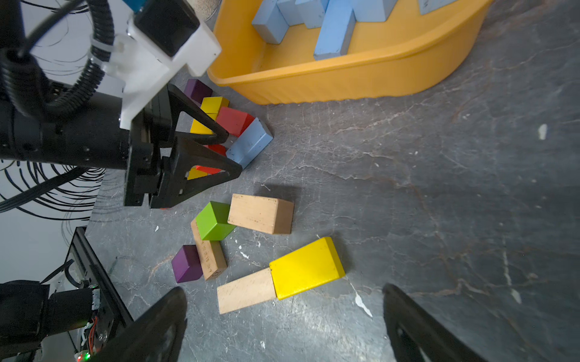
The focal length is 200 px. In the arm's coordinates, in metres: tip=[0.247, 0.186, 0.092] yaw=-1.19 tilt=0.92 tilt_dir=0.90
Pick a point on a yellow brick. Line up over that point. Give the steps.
Yellow brick: pixel (311, 267)
Where the gripper would land: (336, 278)
Offset right in the image ≈ -0.020 m
Offset up in the image ≈ 0.006 m
Image right, in the arm's axes = (cos(yaw), sin(yaw)) = (cos(-1.19), sin(-1.19)) = (0.372, -0.928)
Image up, in the arm's axes = (-sin(yaw), cos(yaw)) = (0.928, 0.372)
Move = offset right · image right + offset up · image up = -0.020 · (0.372, -0.928) + 0.006 · (0.928, 0.372) = (-0.002, 0.021) m
Target = tip + move = (0.247, 0.186) + (-0.002, 0.021) = (0.245, 0.207) m
Length of the move = √((-0.002)² + 0.021²) = 0.021 m
Lined up before moving (within 0.02 m)? 0.021 ≥ 0.02, so no
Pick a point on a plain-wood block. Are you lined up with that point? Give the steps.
Plain-wood block: pixel (256, 213)
Where the gripper would land: (336, 278)
Offset right in the image ≈ -0.067 m
Offset up in the image ≈ 0.048 m
Image right, in the arm's axes = (cos(yaw), sin(yaw)) = (cos(-1.19), sin(-1.19)) = (0.372, -0.928)
Image up, in the arm's axes = (-sin(yaw), cos(yaw)) = (0.928, 0.372)
Move = offset right · image right + offset up · image up = -0.067 · (0.372, -0.928) + 0.048 · (0.928, 0.372) = (0.020, 0.080) m
Target = tip + move = (0.247, 0.186) + (0.020, 0.080) = (0.267, 0.266) m
Length of the move = √(0.020² + 0.080²) = 0.082 m
Lined up (within 0.02 m)? 0.082 ≥ 0.02, so no
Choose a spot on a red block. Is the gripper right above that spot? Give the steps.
Red block: pixel (234, 119)
Where the gripper would land: (336, 278)
Offset right in the image ≈ -0.121 m
Offset up in the image ≈ 0.165 m
Image right, in the arm's axes = (cos(yaw), sin(yaw)) = (cos(-1.19), sin(-1.19)) = (0.372, -0.928)
Image up, in the arm's axes = (-sin(yaw), cos(yaw)) = (0.928, 0.372)
Move = offset right · image right + offset up · image up = -0.121 · (0.372, -0.928) + 0.165 · (0.928, 0.372) = (0.108, 0.174) m
Target = tip + move = (0.247, 0.186) + (0.108, 0.174) = (0.355, 0.360) m
Length of the move = √(0.108² + 0.174²) = 0.205 m
Lined up (within 0.02 m)? 0.205 ≥ 0.02, so no
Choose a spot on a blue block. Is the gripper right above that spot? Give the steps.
Blue block: pixel (256, 137)
Where the gripper would land: (336, 278)
Offset right in the image ≈ -0.083 m
Offset up in the image ≈ 0.130 m
Image right, in the arm's axes = (cos(yaw), sin(yaw)) = (cos(-1.19), sin(-1.19)) = (0.372, -0.928)
Image up, in the arm's axes = (-sin(yaw), cos(yaw)) = (0.928, 0.372)
Move = offset right · image right + offset up · image up = -0.083 · (0.372, -0.928) + 0.130 · (0.928, 0.372) = (0.090, 0.125) m
Target = tip + move = (0.247, 0.186) + (0.090, 0.125) = (0.337, 0.311) m
Length of the move = √(0.090² + 0.125²) = 0.154 m
Lined up (within 0.02 m)? 0.154 ≥ 0.02, so no
